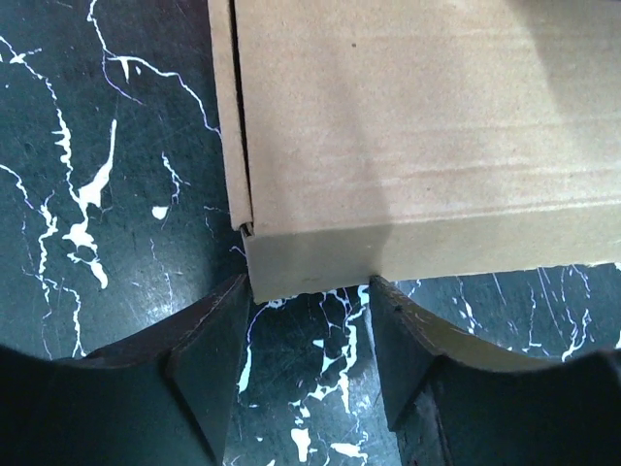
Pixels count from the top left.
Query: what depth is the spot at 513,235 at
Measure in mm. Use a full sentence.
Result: From the viewpoint of this photo, the spot at 513,235 is 124 millimetres away.
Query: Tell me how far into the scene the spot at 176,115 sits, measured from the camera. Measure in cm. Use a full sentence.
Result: The camera is separated from the spot at 176,115 by 14.9 centimetres.
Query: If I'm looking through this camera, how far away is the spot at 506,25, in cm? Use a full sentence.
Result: The distance from the camera to the spot at 506,25 is 11.3 centimetres.
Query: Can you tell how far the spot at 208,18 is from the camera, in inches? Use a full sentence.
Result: From the viewpoint of this photo, the spot at 208,18 is 5.9 inches away.
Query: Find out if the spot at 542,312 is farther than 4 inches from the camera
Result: Yes
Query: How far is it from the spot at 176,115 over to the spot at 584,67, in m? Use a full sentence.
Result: The distance separating the spot at 176,115 and the spot at 584,67 is roughly 0.142 metres.
